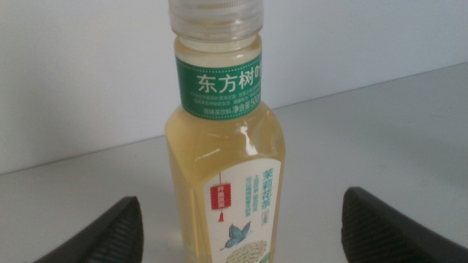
What's the approach distance from the fingertips to the tea bottle located at (222,146)?
a: 31 millimetres
b: 50 millimetres
b
How much should the hand move in the plane perpendicular to the gripper's axis to point right at the tea bottle located at (222,146)? Roughly is fine.
left by 10 millimetres; up by 6 millimetres
